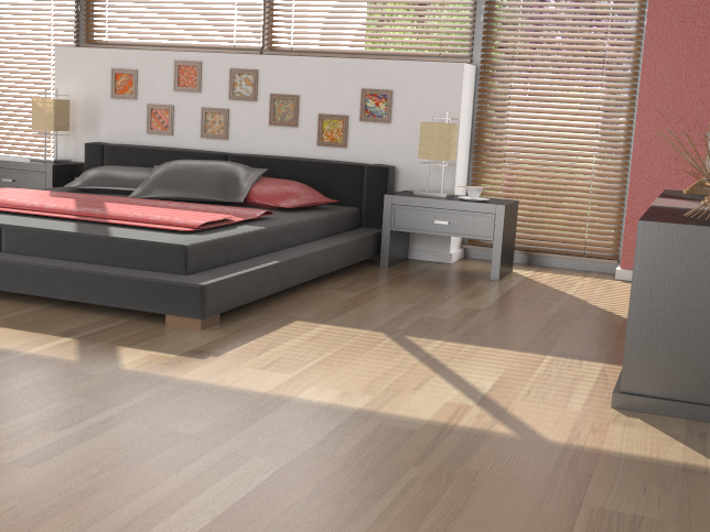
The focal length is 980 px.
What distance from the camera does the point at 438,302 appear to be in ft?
15.5

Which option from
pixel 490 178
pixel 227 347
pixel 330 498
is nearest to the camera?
pixel 330 498

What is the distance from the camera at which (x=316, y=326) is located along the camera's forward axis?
13.3 ft

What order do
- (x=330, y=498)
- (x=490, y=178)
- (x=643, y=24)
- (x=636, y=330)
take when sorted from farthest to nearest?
(x=490, y=178), (x=643, y=24), (x=636, y=330), (x=330, y=498)

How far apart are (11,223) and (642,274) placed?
108 inches

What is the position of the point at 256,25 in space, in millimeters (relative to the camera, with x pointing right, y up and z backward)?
(-657, 1597, -6513)

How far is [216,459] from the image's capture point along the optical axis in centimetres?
247

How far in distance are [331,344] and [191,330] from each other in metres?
0.56

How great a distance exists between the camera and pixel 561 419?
2.99m

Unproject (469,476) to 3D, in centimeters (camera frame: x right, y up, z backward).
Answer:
(29, -53, -246)

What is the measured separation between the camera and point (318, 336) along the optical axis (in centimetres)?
387

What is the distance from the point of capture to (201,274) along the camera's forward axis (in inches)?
158

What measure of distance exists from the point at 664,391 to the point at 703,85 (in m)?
2.90

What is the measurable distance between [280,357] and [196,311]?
1.59ft

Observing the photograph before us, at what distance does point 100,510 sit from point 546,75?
448 centimetres

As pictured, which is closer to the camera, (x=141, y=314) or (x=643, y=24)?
(x=141, y=314)

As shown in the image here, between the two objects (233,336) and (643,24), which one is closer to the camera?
(233,336)

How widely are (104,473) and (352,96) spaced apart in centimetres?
407

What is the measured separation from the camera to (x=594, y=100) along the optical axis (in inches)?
230

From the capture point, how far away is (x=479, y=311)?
456 centimetres

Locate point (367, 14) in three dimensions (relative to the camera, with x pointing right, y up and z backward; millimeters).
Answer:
(81, 1617, -6308)

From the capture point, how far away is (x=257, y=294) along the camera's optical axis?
4.25 m

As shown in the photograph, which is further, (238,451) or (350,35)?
(350,35)
